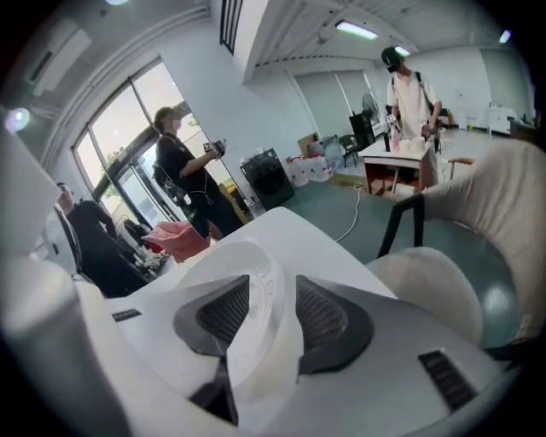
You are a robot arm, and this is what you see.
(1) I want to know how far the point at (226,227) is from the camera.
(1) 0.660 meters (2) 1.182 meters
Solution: (2)
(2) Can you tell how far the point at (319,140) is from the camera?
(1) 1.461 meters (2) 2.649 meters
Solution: (2)
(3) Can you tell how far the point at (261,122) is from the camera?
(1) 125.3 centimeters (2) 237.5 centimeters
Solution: (2)
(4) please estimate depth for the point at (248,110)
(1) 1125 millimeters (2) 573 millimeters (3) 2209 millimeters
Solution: (3)
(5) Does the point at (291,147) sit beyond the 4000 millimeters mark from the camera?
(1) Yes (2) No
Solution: (2)
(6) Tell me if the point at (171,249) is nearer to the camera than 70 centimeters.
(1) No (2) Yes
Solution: (1)
